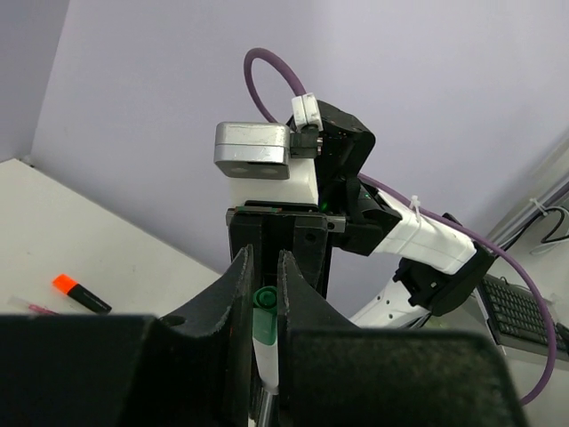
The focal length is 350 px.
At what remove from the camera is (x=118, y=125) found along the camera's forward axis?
2.503 ft

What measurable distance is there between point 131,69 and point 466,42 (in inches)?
25.93

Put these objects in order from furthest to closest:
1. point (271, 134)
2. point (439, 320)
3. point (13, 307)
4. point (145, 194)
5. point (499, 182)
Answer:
point (439, 320)
point (145, 194)
point (499, 182)
point (13, 307)
point (271, 134)

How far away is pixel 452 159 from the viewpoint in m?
0.738

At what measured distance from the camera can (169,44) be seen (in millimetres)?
682

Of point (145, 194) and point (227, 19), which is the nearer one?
point (227, 19)

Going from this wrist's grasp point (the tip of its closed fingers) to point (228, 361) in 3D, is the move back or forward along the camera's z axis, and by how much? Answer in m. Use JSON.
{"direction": "back", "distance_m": 0.098}

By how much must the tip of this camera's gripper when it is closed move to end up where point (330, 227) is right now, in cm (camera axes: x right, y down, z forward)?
(3.8, -1.0, 8.8)

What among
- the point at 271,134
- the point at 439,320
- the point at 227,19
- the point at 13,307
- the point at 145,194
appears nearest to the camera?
the point at 271,134

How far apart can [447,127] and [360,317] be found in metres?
0.428

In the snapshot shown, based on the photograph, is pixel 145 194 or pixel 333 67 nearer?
pixel 333 67

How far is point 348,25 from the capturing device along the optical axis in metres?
0.644

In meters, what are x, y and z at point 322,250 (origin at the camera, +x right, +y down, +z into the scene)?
(0.025, 0.022, 0.219)

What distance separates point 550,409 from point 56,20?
1464 mm

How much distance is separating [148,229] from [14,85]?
395 mm

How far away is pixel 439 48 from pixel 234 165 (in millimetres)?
627

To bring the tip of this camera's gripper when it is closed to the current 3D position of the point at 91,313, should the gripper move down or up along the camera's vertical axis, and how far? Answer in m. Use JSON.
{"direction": "down", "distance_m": 0.150}

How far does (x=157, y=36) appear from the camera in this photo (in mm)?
677

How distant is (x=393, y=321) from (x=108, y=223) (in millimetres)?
631

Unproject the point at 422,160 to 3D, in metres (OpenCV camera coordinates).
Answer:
(0.299, -0.118, 0.743)

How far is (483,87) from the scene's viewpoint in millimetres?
673

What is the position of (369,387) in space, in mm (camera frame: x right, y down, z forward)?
(7, 15, 30)

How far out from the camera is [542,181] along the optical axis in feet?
2.419

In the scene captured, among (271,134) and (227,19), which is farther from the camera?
(227,19)

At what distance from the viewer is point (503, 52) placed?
2.122 feet

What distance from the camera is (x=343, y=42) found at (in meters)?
0.656

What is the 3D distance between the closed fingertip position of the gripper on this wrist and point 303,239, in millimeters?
71
